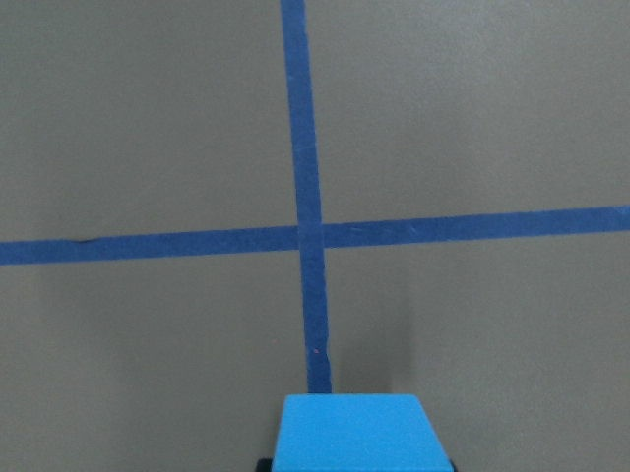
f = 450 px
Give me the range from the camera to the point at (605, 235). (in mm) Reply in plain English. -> In this image, the depth of the point at (605, 235) is roughly 180 mm.
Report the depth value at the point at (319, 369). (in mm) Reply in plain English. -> The range from the camera to the point at (319, 369) is 187 mm.
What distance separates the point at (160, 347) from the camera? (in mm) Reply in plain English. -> By my estimate, the point at (160, 347) is 191 mm from the camera.
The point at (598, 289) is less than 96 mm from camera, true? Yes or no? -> No.
